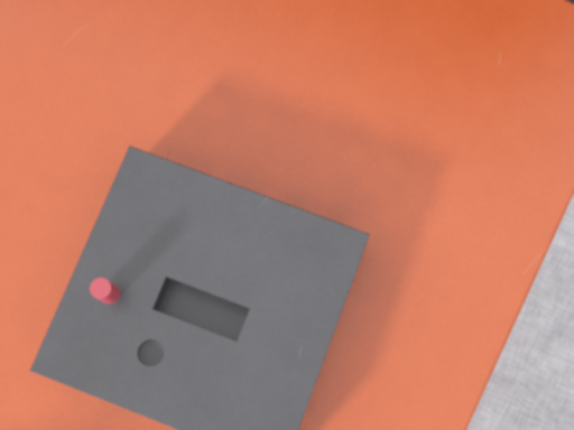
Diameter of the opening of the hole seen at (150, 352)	13 millimetres
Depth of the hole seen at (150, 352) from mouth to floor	5 millimetres
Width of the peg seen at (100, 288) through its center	10 millimetres
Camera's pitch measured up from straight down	13°
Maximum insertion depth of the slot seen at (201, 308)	15 millimetres
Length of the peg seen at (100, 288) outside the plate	20 millimetres
